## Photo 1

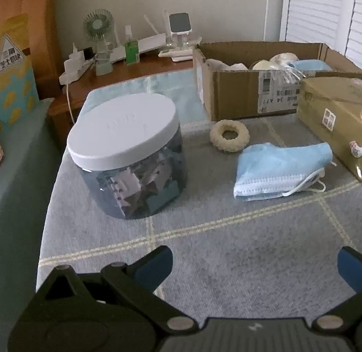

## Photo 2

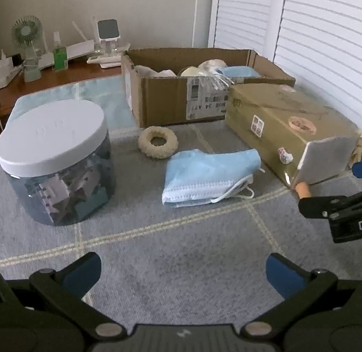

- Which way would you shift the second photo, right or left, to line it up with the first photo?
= right
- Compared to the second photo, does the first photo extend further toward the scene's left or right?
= left
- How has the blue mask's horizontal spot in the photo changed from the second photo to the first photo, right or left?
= right
